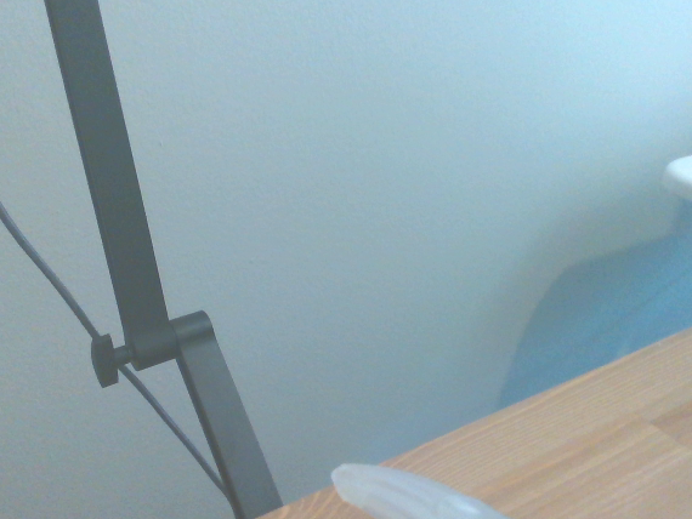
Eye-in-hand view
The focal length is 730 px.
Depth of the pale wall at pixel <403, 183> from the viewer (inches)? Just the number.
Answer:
29.1
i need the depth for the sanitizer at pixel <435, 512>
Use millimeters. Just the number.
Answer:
373
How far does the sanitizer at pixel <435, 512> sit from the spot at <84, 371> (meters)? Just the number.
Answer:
0.384
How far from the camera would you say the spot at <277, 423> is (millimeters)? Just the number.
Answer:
784
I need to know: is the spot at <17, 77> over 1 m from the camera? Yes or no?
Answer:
No
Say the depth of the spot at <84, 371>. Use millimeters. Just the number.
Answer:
640
